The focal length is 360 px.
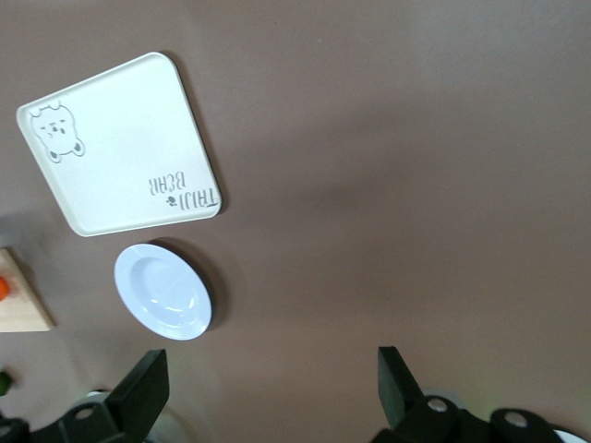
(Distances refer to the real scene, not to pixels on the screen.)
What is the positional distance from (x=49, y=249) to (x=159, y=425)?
1.821ft

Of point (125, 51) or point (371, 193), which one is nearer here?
point (371, 193)

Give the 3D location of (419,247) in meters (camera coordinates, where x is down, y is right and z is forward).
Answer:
(0.036, 0.176, 0.515)

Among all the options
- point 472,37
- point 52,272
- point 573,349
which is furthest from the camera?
point 52,272

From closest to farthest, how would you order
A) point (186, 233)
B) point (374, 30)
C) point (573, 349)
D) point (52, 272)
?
point (374, 30)
point (573, 349)
point (186, 233)
point (52, 272)

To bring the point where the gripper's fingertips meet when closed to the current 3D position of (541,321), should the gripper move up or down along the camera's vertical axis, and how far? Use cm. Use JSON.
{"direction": "down", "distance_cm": 7.9}

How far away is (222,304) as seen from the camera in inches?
27.42

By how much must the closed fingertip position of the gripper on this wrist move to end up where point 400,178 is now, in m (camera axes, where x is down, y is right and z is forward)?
(-0.120, 0.150, 0.321)

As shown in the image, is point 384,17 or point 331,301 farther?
point 331,301

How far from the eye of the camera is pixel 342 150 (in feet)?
1.629

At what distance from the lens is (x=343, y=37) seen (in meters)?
0.439

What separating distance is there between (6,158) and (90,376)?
2.020 ft

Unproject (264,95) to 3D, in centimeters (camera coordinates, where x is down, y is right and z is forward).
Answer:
(-18.0, -4.7, 50.3)

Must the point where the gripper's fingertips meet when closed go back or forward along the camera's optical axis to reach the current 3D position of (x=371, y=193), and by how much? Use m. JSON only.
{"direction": "forward", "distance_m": 0.343}

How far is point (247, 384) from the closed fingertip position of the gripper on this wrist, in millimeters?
678

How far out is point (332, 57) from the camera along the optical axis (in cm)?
45.4

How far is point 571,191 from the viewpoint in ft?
1.387

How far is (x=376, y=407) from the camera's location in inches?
26.34

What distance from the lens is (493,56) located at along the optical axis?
39.6 cm

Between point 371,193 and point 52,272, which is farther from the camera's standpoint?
point 52,272

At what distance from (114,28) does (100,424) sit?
60.6cm

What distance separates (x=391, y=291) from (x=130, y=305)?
53.2 centimetres

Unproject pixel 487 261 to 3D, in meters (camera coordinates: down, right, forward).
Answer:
(0.053, 0.261, 0.490)

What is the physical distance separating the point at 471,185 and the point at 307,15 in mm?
299

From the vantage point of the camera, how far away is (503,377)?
0.552 metres

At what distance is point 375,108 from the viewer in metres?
0.460

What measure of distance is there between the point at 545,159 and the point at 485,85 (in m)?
0.113
